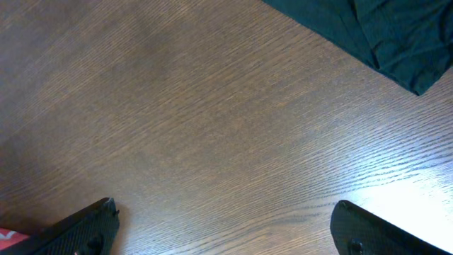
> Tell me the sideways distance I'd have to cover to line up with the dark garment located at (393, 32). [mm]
right 165 mm
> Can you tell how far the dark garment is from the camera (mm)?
223 mm
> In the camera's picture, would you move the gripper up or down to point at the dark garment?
up
